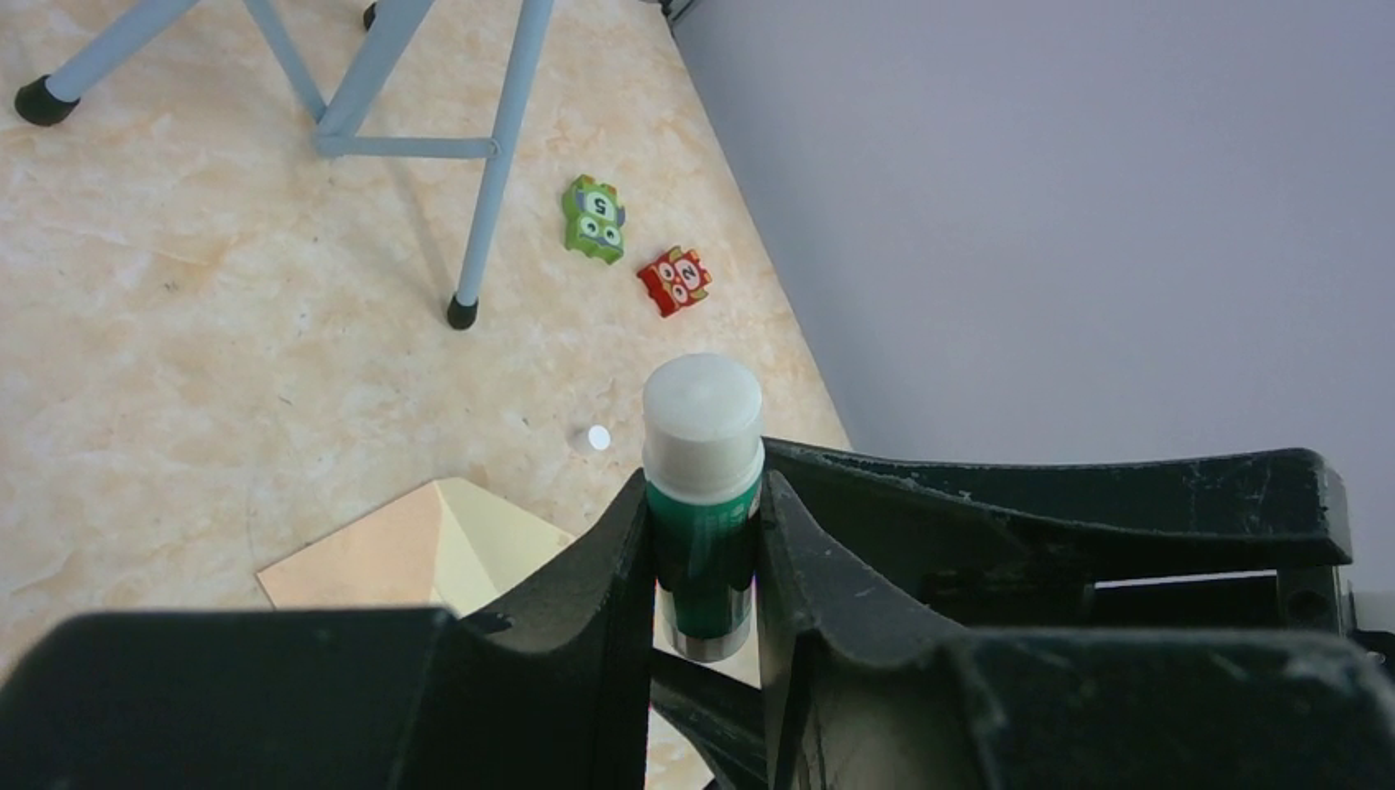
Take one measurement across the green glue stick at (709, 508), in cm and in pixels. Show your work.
Real size ~ 1.8 cm
Edges: (648, 508), (755, 508)
Size in pixels = 755 - 648 = 107 px
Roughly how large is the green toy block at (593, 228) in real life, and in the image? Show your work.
Real size ~ 7.2 cm
Edges: (593, 178), (593, 257)
Size in pixels = 257 - 178 = 79 px
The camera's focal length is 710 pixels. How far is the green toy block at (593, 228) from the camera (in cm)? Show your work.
Depth = focal length * real size / size in pixels = 710 * 7.2 / 79 = 64.7 cm
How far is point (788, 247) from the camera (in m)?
0.851
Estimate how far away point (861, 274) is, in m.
0.802
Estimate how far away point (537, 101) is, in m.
0.629
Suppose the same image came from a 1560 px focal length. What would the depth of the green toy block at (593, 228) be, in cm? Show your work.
Depth = focal length * real size / size in pixels = 1560 * 7.2 / 79 = 142.2 cm
